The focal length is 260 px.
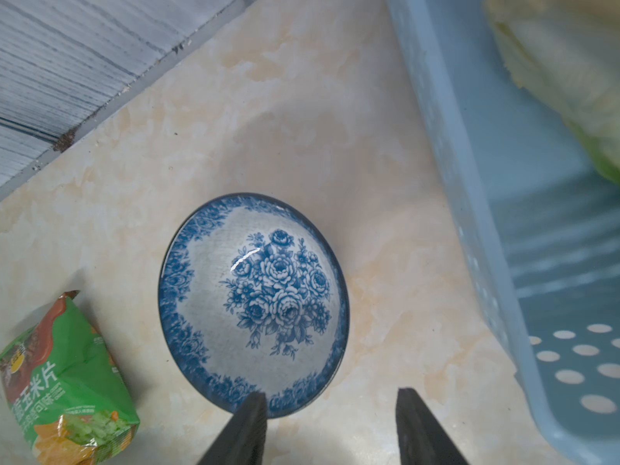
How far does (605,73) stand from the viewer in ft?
0.265

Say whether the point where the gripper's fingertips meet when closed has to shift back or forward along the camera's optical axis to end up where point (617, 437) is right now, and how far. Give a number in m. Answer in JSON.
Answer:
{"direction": "back", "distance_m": 0.018}

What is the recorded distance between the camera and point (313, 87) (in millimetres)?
182

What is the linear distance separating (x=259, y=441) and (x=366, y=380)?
0.384 ft

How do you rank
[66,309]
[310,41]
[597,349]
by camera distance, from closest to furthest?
[597,349] → [310,41] → [66,309]

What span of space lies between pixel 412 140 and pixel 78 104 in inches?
10.94

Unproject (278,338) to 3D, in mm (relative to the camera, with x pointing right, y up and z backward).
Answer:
(-21, -67, -174)

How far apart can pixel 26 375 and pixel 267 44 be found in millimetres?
317

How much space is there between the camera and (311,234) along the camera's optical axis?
160mm

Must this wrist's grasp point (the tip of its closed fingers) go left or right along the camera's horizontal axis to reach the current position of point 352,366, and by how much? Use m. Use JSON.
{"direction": "right", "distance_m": 0.024}

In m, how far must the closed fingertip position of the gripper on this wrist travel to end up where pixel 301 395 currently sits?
0.060

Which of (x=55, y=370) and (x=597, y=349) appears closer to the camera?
(x=597, y=349)

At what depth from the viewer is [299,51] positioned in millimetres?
185

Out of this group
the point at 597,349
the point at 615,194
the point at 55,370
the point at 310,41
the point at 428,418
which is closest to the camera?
the point at 428,418

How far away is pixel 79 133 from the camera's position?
260 millimetres

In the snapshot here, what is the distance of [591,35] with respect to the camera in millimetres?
82

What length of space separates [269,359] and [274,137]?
143 millimetres

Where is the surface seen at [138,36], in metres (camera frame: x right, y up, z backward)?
(-0.126, 0.134, -0.208)

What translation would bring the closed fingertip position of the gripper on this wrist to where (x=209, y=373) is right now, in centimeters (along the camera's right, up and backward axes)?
(-6.7, -2.6, -6.7)

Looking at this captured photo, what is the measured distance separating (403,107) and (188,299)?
0.578ft

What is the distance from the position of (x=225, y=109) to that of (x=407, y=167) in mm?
141

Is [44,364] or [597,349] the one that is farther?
[44,364]

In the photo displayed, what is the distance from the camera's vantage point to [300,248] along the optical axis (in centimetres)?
17.5

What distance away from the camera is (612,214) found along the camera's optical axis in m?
0.125

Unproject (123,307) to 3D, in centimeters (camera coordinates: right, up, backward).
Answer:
(-17.2, -6.5, -25.2)

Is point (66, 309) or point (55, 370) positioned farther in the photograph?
point (66, 309)

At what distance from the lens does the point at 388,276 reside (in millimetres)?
171
